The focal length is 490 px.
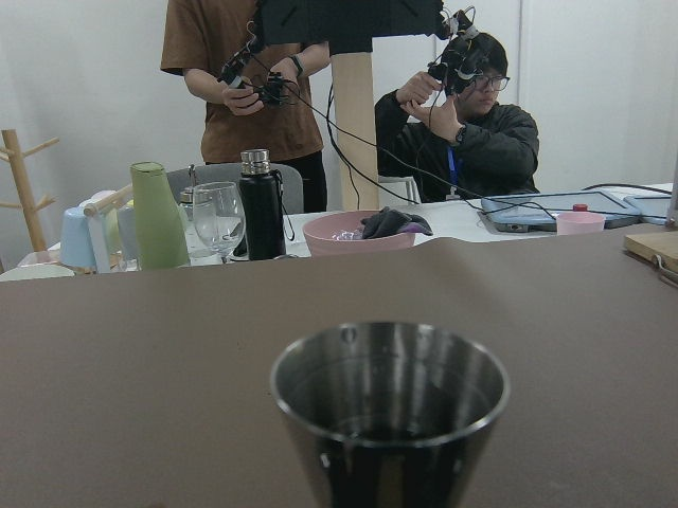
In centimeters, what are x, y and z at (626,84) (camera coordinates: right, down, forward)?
(150.8, -90.9, 258.0)

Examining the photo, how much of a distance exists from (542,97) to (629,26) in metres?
0.539

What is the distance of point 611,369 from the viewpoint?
373 millimetres

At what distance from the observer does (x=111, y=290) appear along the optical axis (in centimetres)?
60.7

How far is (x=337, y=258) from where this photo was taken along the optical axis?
660 mm

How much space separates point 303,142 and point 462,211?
0.613 metres

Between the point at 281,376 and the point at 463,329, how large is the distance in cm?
27.0

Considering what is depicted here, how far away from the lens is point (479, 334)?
1.437 feet

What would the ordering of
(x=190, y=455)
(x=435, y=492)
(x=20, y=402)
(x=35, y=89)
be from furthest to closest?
(x=35, y=89), (x=20, y=402), (x=190, y=455), (x=435, y=492)

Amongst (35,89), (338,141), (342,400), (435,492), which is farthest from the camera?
(35,89)

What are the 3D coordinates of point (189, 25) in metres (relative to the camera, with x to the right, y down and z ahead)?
(-0.458, -0.704, 1.497)

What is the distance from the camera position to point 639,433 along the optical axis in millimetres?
306

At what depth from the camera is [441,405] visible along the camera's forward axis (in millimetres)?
232

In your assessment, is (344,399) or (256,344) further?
(256,344)

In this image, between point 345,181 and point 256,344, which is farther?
point 345,181

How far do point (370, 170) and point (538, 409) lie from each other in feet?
3.194

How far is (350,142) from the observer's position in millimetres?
1232

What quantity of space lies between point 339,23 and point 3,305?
91.3 cm

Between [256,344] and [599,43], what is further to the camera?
[599,43]

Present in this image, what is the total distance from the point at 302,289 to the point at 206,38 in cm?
126.2

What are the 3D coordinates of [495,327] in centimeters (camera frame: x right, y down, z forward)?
(14.2, 6.5, 44.9)

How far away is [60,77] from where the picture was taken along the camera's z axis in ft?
7.770

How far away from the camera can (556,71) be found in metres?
2.541
